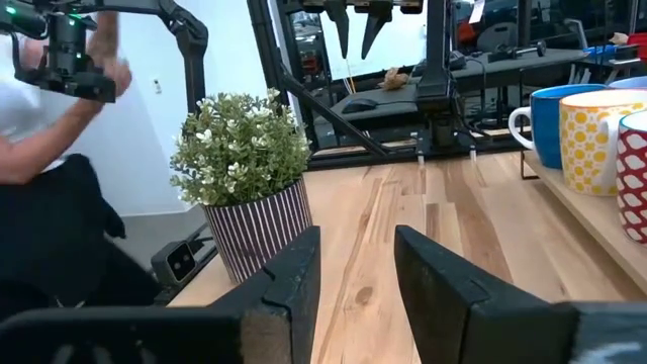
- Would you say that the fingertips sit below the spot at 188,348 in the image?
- Nope.
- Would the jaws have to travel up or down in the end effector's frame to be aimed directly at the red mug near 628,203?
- Move the gripper down.
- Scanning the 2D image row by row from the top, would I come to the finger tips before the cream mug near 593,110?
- Nope.
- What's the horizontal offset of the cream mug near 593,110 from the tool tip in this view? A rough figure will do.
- Maybe 26 cm right.
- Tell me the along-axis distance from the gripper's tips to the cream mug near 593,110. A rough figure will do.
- About 25 cm along the axis.
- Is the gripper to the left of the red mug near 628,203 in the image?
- Yep
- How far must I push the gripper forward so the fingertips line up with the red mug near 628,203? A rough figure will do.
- Something like 16 cm.
